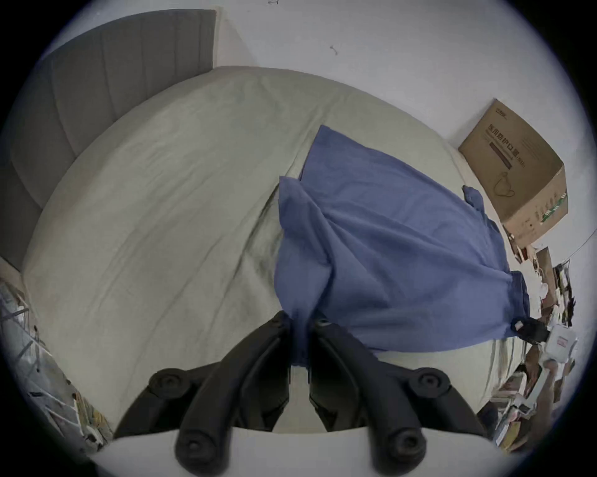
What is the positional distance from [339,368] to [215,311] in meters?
0.106

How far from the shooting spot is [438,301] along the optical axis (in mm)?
161

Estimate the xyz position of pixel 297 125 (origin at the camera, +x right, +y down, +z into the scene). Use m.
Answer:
(-0.002, -0.206, 0.278)

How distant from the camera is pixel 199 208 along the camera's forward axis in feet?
0.534

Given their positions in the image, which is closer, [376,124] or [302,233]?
[302,233]

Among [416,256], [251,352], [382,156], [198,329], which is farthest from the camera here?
[382,156]

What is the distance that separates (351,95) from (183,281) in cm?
77.3

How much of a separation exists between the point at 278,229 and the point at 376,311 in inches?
4.82

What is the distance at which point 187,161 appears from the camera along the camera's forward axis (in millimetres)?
190

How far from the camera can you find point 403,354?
0.133 metres

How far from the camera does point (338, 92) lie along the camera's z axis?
0.490 meters

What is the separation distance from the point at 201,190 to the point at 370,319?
0.218m

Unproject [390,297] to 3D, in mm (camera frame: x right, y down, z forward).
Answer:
(91, 58, 154)

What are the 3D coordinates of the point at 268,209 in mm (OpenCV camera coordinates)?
(-31, -30, 179)

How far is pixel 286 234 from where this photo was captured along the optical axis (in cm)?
16.9

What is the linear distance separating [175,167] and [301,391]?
0.282 metres

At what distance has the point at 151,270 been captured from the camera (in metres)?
0.124

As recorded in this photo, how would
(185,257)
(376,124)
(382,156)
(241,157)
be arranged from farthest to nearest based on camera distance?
(376,124)
(382,156)
(241,157)
(185,257)

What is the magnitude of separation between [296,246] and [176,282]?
113 mm

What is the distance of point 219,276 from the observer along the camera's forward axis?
13.8cm

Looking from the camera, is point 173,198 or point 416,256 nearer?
point 173,198

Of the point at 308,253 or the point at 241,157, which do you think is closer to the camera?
the point at 308,253

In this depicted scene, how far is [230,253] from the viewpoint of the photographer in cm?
14.9
